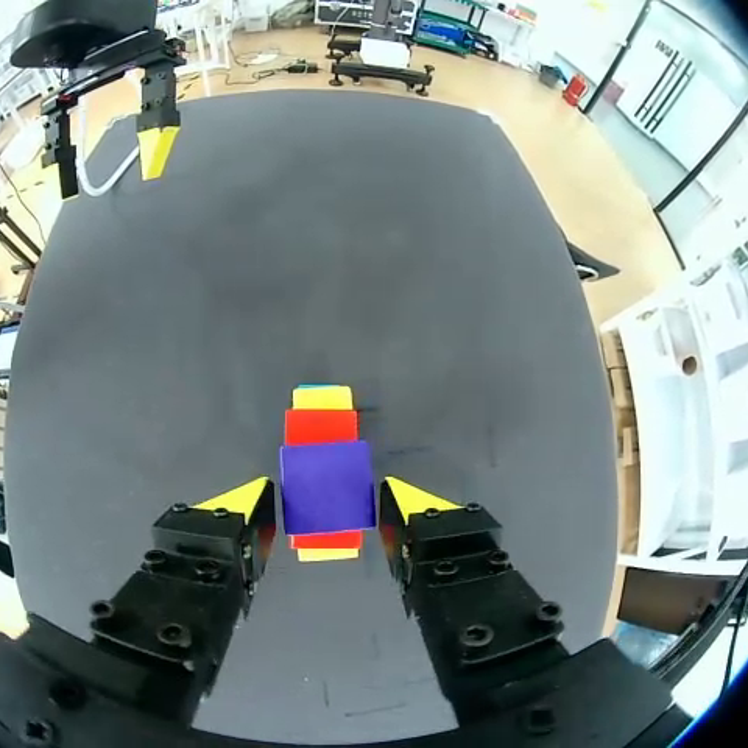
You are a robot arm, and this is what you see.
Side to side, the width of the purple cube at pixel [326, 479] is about 0.031m.
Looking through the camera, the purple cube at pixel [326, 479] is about 0.108m away.
